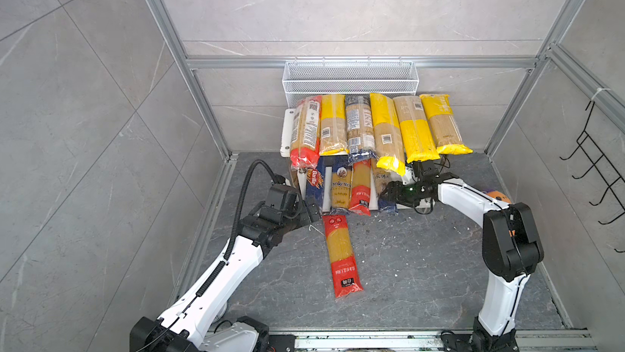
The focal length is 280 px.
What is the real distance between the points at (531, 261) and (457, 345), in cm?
37.5
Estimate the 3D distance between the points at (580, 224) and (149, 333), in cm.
105.4
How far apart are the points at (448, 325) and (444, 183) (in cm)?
42.5
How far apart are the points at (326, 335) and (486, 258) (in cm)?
49.8
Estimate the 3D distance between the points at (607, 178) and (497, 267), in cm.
46.3
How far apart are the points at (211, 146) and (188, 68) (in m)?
0.34
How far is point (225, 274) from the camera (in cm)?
47.0
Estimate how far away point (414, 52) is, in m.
0.93
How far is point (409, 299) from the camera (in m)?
0.84
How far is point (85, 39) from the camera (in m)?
0.60
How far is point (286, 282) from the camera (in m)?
0.87
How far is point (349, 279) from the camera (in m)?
0.84
